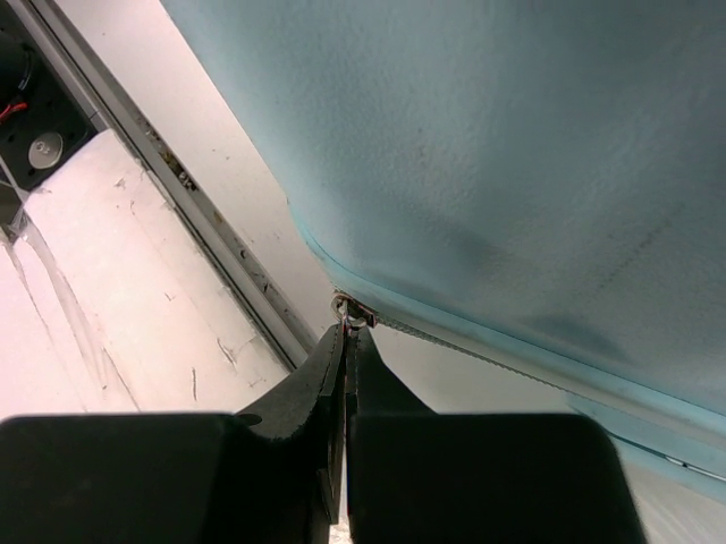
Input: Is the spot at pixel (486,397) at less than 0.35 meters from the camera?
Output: Yes
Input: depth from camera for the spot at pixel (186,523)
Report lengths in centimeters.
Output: Around 2.9 centimeters.
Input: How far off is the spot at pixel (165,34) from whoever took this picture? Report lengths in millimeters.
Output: Approximately 332 millimeters.
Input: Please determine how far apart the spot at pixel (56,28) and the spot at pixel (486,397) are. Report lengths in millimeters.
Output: About 430 millimeters.
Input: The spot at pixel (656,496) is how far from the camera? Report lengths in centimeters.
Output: Maybe 19.9 centimeters.
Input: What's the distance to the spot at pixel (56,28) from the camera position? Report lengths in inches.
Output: The camera is 14.2 inches from the spot at pixel (56,28).
